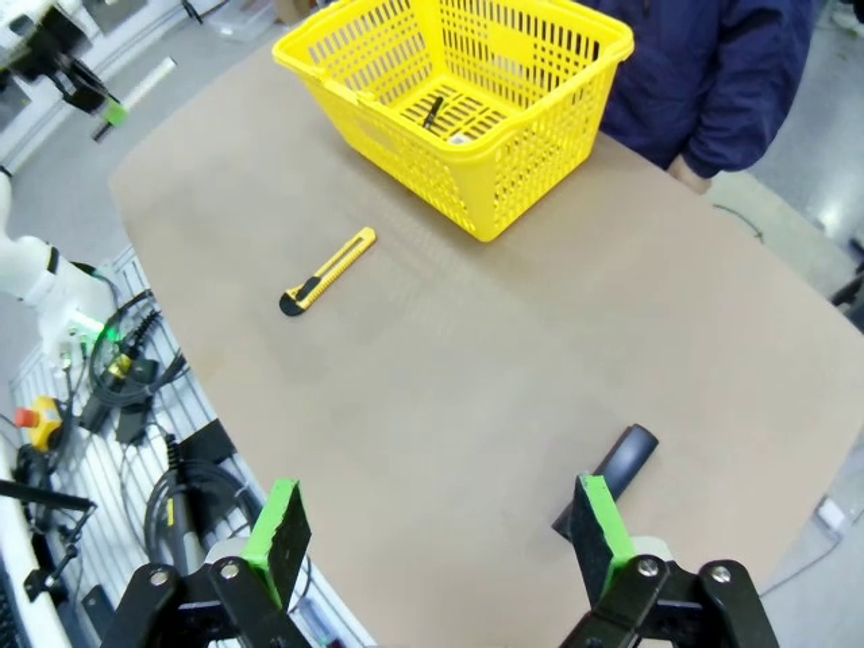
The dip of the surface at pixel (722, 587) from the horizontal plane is 49 degrees.
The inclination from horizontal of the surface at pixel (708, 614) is 71 degrees.
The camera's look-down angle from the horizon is 63 degrees.
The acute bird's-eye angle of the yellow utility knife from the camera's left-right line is 40 degrees.
